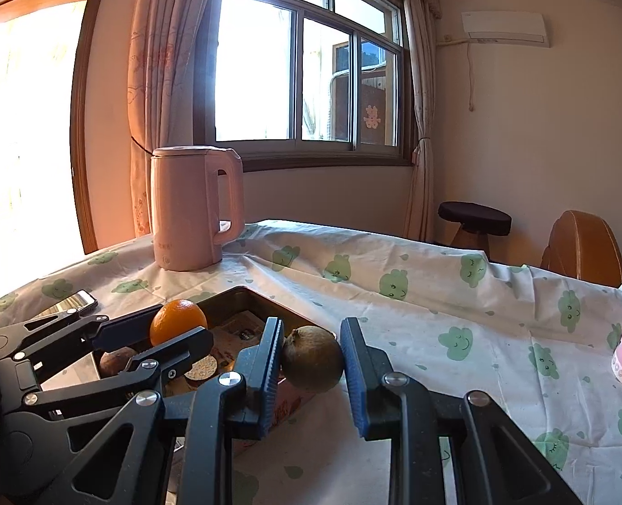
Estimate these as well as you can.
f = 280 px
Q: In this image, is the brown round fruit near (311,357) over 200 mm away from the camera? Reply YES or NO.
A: NO
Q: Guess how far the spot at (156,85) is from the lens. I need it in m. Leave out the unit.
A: 0.784
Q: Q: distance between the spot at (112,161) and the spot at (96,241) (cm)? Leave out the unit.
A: 33.5
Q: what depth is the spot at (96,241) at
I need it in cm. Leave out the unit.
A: 90.1
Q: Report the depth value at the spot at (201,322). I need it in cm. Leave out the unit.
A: 15.5
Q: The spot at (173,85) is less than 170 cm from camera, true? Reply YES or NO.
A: YES
